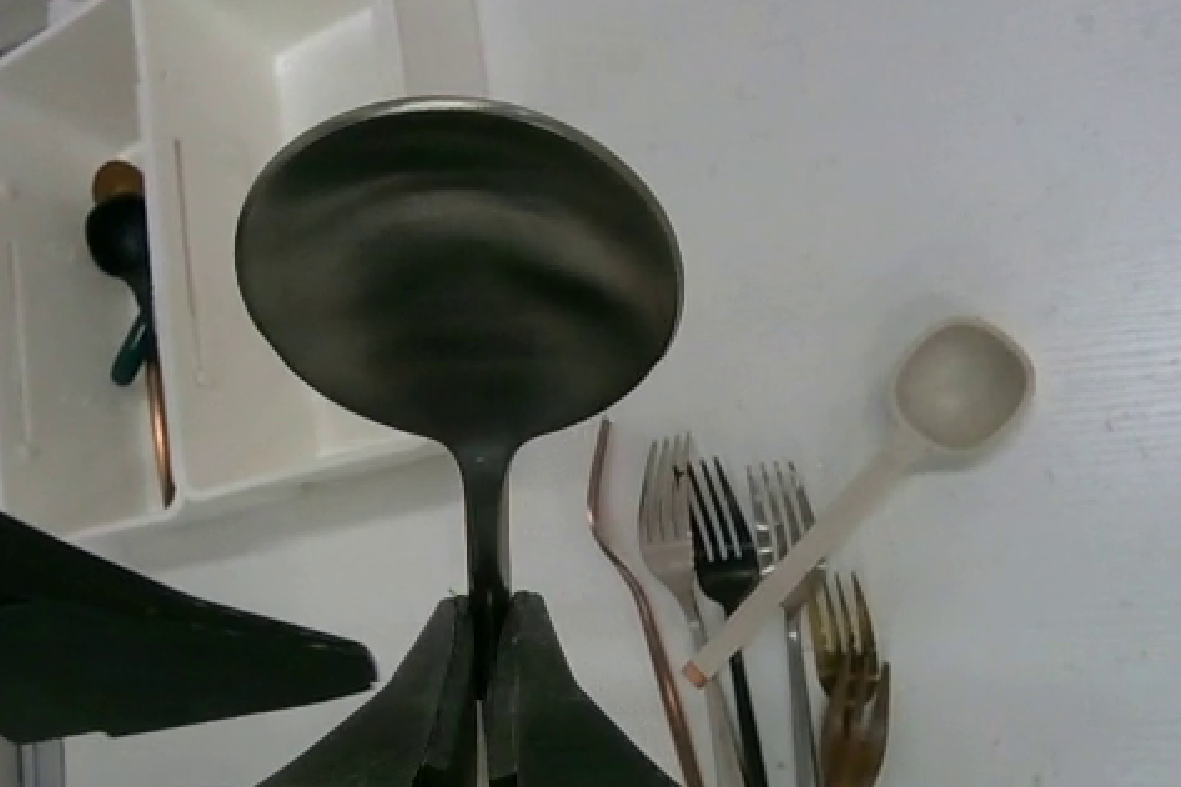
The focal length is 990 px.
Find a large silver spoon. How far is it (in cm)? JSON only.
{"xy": [458, 271], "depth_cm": 11.5}
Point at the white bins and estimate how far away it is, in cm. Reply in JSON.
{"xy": [240, 71], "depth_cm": 51.2}
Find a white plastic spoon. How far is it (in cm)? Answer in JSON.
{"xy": [962, 383], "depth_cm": 36.4}
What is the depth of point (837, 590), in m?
0.383
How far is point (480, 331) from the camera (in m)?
0.119
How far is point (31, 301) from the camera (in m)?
0.537
